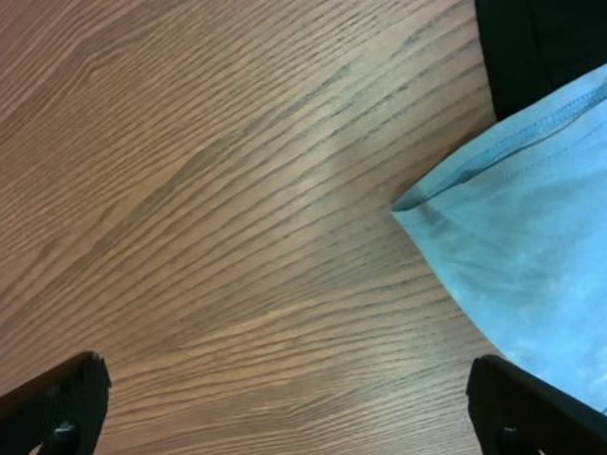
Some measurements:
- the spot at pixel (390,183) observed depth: 243 millimetres
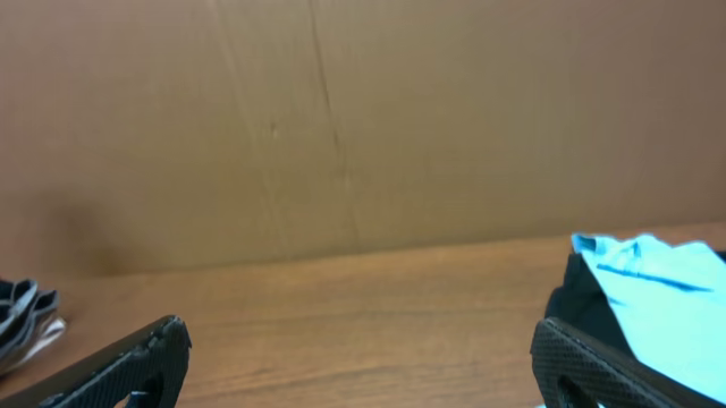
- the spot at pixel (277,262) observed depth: 714 millimetres
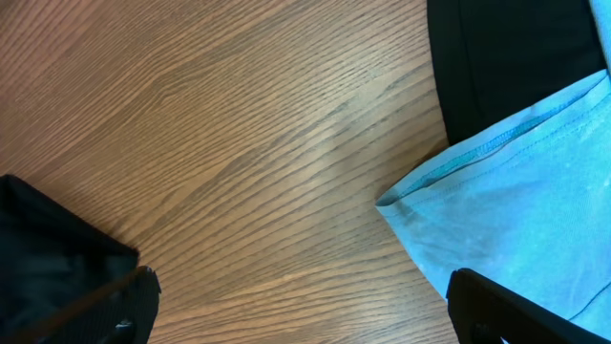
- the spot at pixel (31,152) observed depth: 353 millimetres
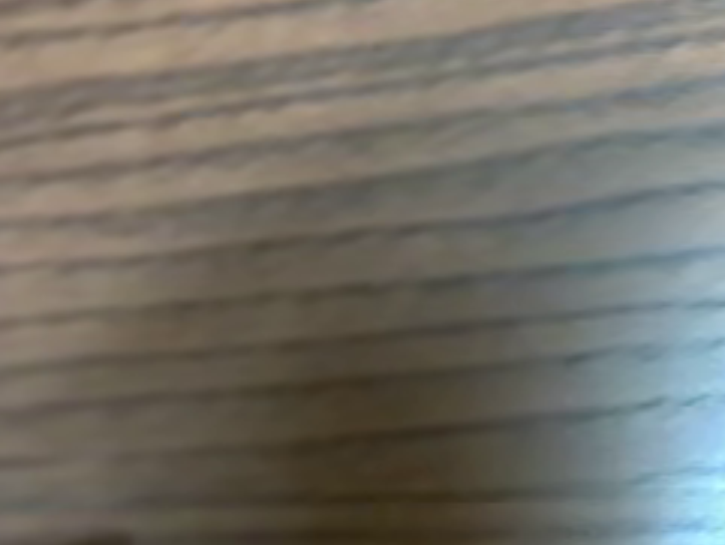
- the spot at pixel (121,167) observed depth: 119 millimetres
